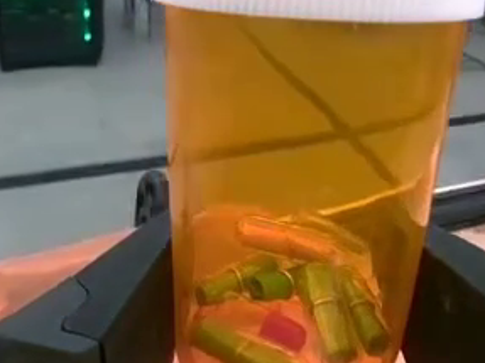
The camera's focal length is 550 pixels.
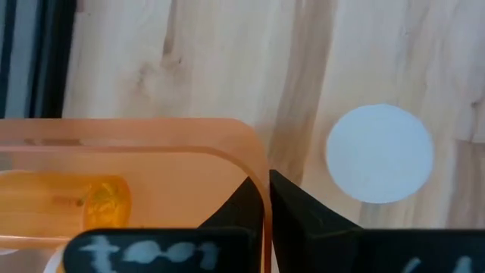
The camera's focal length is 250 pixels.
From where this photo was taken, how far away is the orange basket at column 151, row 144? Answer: 0.15 m
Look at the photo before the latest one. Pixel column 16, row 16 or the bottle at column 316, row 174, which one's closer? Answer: the bottle at column 316, row 174
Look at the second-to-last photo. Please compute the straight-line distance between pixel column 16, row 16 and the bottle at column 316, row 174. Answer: 2.80 m
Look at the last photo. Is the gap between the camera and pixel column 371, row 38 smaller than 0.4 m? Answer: yes
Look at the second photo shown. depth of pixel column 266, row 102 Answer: 0.19 m
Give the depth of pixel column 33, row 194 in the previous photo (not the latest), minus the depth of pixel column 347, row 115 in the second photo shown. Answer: 1.72 m
